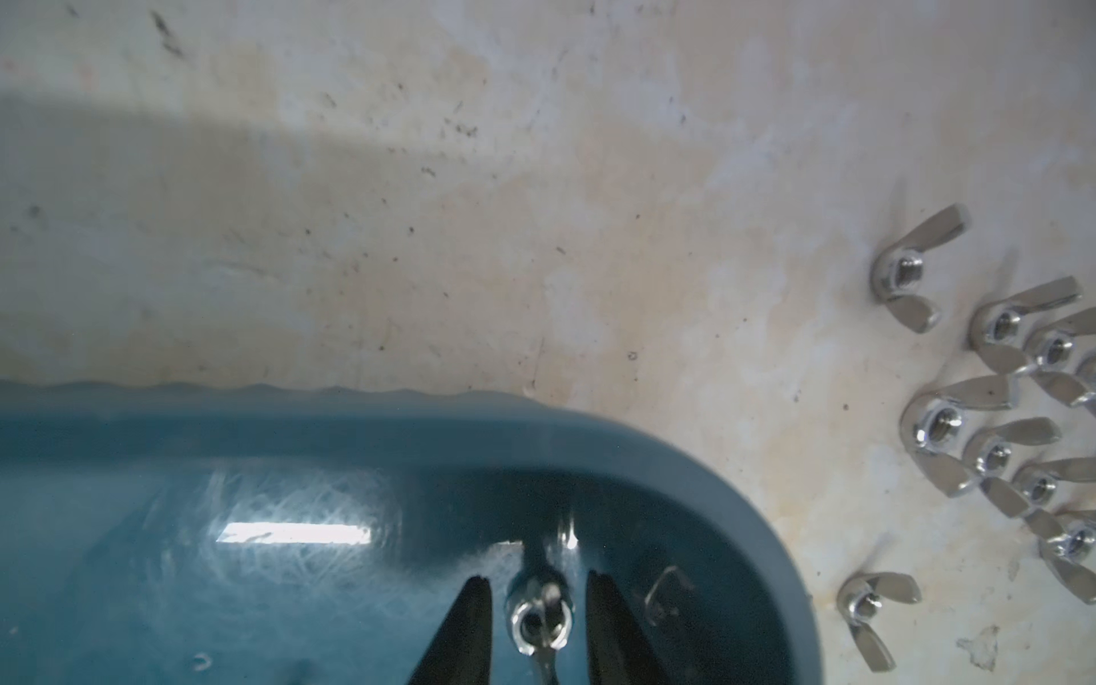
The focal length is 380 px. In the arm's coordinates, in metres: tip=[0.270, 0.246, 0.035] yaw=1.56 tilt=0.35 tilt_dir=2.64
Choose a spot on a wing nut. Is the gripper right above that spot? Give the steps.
Wing nut: at (540, 620)
Where the gripper would land: (548, 534)
Gap right in the picture ≈ -0.004 m
Gap up in the picture ≈ -0.019 m
Picture right, in the arm's axes = (cos(yaw), sin(yaw)) = (cos(1.56), sin(1.56)) = (0.011, 1.000)
Picture up, in the arm's axes = (-sin(yaw), cos(yaw)) = (-1.000, 0.011)
Move = gap right × picture right + gap up × picture up = -0.004 × (0.011, 1.000) + (-0.019) × (-1.000, 0.011) = (0.019, -0.004) m
New position = tip + move = (0.270, 0.246) + (0.019, -0.004) = (0.289, 0.242) m
Length of the move = √(0.019² + (-0.004)²) = 0.019 m
Lined up (within 0.02 m)? 0.019 < 0.02, so yes
